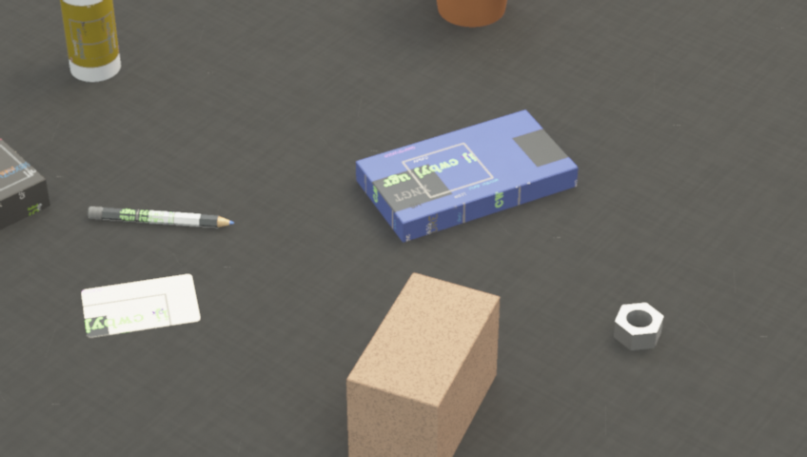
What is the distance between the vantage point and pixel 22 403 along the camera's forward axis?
1294 millimetres

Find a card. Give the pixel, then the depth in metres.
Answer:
[140,306], 1.371 metres

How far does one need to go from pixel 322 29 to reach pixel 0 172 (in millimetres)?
357

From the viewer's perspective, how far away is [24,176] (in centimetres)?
144.7

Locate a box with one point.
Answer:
(423, 371)

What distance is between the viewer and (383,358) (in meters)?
1.216

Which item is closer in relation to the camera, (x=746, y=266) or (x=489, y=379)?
(x=489, y=379)

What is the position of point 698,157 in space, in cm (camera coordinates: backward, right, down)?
(-151.2, 25.1, -6.0)

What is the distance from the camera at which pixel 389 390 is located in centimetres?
119.2

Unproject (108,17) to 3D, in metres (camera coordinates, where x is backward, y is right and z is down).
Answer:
(-1.566, -0.260, -0.186)

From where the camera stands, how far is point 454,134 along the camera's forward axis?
59.13 inches

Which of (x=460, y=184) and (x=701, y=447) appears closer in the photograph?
(x=701, y=447)

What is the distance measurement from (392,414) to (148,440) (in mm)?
186

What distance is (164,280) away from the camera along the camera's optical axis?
1.394 m

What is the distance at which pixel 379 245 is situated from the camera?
1.427 m

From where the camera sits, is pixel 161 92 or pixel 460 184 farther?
pixel 161 92

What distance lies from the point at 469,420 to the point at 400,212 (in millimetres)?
218

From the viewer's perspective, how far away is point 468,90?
158.5 cm

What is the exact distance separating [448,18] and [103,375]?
535mm
